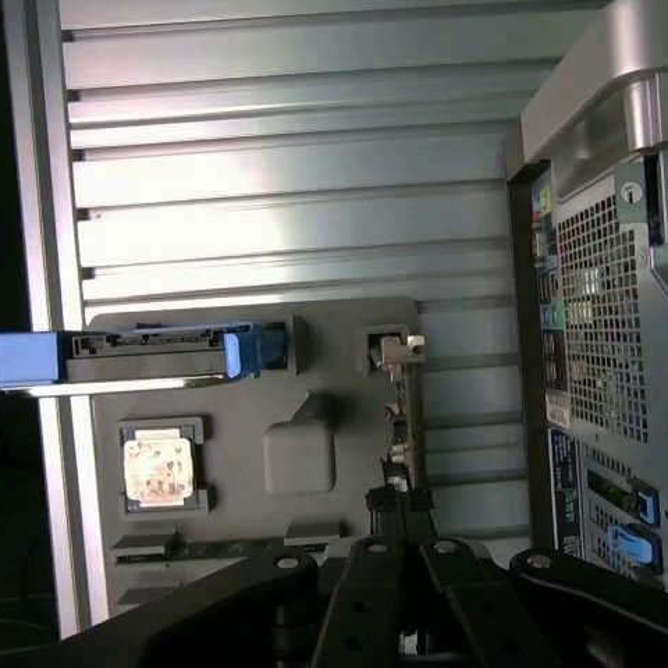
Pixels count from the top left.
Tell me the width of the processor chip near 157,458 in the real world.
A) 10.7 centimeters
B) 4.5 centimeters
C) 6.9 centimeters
B)

